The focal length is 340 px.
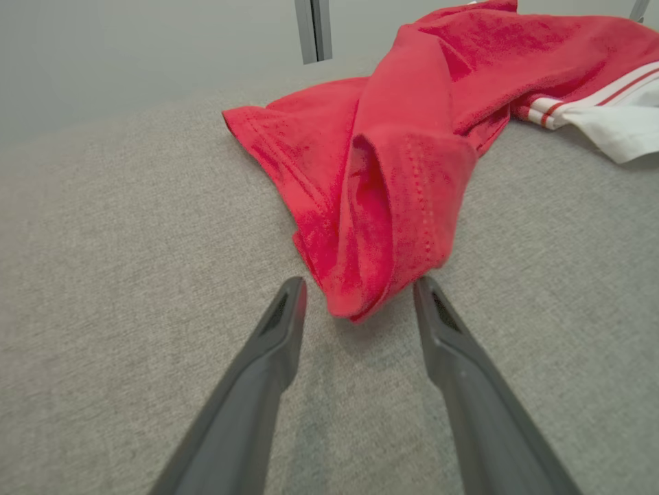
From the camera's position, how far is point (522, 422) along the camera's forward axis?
0.06 meters

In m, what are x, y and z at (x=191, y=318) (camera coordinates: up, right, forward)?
(-0.029, -0.057, 0.147)

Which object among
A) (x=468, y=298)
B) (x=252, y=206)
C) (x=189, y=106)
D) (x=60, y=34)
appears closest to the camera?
(x=468, y=298)

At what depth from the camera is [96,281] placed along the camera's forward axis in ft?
0.54

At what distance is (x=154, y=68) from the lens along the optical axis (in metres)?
0.52

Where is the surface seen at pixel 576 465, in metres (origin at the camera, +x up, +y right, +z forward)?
(-0.075, 0.084, 0.105)

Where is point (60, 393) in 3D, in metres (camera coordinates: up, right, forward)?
(-0.054, -0.099, 0.132)

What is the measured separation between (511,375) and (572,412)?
2.4 cm

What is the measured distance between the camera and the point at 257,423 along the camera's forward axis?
0.217 ft

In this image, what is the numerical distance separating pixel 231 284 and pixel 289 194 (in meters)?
0.05

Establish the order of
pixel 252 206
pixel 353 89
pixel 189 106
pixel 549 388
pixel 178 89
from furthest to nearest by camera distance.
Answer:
pixel 178 89
pixel 189 106
pixel 353 89
pixel 252 206
pixel 549 388

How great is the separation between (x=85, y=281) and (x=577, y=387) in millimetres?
215

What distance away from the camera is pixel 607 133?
18.7 centimetres

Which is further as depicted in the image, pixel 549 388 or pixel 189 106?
pixel 189 106

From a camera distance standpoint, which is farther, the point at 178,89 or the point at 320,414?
the point at 178,89

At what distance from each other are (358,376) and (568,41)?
0.29 m

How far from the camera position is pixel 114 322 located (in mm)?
149

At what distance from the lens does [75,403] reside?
0.13 m

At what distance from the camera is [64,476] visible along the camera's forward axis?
11.5 cm

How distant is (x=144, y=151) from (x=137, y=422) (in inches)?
7.27

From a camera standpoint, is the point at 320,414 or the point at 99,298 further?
the point at 99,298

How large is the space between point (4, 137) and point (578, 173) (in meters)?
0.69

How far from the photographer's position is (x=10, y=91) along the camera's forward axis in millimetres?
465
